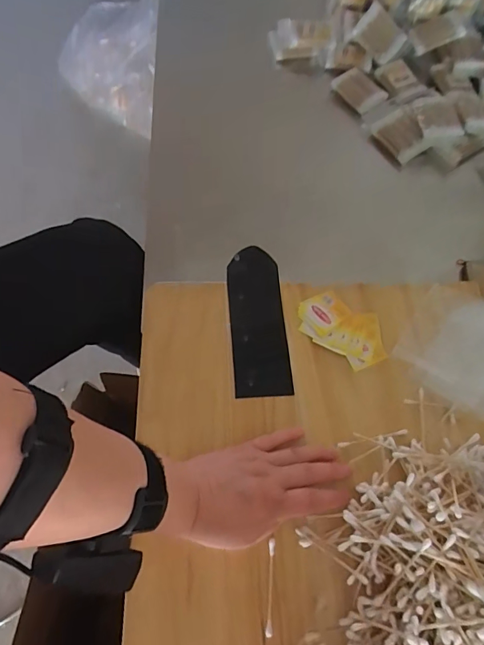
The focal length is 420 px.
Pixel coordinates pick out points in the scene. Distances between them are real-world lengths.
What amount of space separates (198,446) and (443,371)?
0.874ft

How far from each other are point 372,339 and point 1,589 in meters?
0.846

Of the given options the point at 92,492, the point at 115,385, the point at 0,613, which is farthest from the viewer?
the point at 0,613

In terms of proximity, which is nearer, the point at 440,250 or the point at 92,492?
the point at 92,492

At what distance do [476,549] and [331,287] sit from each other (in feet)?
0.912

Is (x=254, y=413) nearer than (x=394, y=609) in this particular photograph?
No

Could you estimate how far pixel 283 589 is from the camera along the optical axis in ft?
1.208

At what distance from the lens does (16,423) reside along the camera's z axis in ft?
0.643

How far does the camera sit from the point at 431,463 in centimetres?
37.0

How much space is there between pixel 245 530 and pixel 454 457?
0.624 ft

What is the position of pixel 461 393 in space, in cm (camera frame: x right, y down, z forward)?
(22.7, 7.4, 43.6)

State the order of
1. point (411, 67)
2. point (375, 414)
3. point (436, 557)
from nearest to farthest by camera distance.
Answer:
1. point (436, 557)
2. point (375, 414)
3. point (411, 67)

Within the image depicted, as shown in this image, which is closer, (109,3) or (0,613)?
(0,613)

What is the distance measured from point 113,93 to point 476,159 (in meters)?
1.016

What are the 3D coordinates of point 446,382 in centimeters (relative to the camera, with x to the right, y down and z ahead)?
(21.3, 6.3, 44.0)

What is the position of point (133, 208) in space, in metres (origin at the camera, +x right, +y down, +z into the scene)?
(-0.286, -0.301, 1.107)

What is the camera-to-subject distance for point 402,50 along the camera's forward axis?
68.5 cm

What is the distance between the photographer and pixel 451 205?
0.648 m

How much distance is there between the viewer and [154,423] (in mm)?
417

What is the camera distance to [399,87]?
661 millimetres

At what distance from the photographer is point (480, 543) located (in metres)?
0.322

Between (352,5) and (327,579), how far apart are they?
2.716 feet

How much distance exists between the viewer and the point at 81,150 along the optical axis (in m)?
1.297
